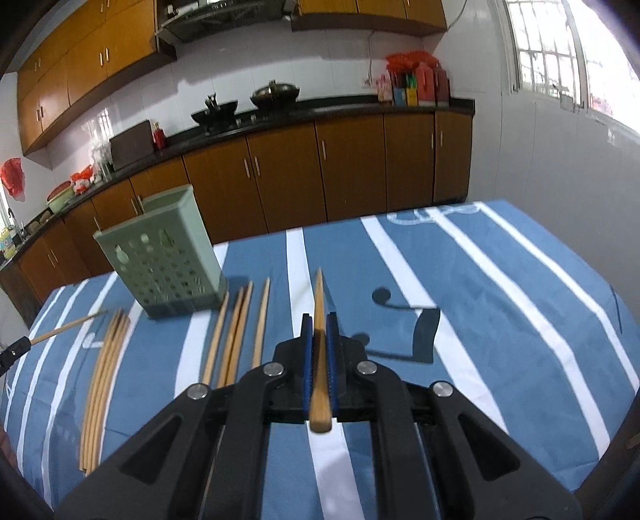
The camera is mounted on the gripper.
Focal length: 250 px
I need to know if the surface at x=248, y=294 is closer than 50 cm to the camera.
yes

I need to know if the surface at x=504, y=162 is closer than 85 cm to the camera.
no

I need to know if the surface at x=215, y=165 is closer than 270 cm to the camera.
yes

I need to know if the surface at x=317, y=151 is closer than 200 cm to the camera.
yes

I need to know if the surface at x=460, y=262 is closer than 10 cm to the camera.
no

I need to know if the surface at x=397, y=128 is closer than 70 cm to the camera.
no

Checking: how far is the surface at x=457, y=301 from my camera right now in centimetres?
Roughly 24.8 cm.

